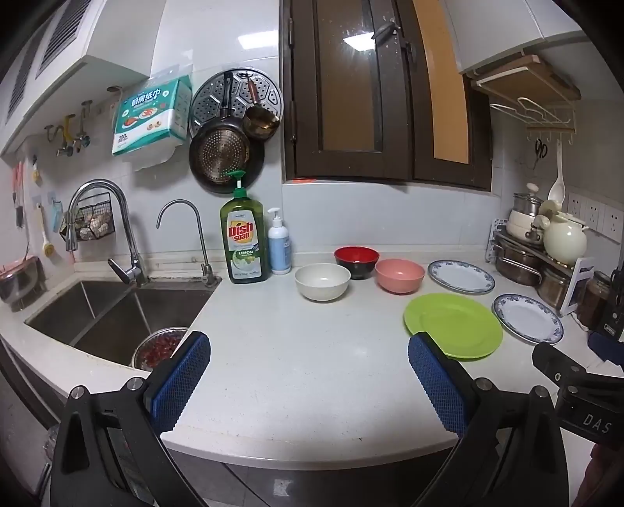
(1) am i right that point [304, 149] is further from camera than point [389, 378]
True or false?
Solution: True.
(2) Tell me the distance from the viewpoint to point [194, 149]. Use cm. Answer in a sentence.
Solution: The depth at point [194, 149] is 55.6 cm.
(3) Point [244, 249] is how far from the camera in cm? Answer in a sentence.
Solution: In camera coordinates, point [244, 249] has a depth of 58.1 cm.
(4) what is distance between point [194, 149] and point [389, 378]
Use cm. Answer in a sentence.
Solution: A string stretched from point [194, 149] to point [389, 378] would measure 70.0 cm.
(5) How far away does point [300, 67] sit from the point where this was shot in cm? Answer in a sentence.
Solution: Point [300, 67] sits 54.5 cm from the camera.
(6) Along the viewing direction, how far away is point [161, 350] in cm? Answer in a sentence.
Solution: The camera is separated from point [161, 350] by 54.5 cm.
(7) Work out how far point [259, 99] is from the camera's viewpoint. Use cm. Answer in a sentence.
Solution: From the lens, point [259, 99] is about 52.9 cm away.
